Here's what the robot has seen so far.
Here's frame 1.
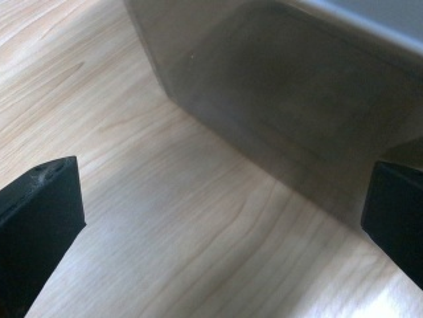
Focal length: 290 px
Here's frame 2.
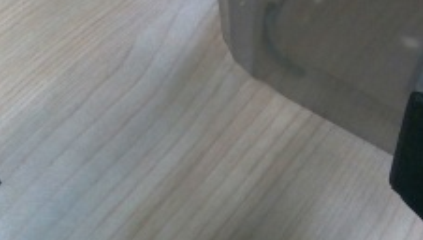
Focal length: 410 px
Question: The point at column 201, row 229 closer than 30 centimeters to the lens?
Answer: yep

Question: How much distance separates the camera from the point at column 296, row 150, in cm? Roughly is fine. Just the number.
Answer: 15

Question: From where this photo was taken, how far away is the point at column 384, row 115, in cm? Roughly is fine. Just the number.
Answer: 15

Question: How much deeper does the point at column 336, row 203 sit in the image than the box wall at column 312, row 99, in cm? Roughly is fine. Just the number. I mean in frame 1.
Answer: 5

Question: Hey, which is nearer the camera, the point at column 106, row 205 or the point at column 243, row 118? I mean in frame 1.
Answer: point at column 243, row 118

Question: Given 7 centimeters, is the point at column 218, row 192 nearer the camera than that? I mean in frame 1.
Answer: nope

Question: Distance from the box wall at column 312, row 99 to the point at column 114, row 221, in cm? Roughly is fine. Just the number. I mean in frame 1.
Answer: 12

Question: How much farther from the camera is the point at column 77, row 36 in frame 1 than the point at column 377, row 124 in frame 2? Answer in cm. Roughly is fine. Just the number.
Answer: 6

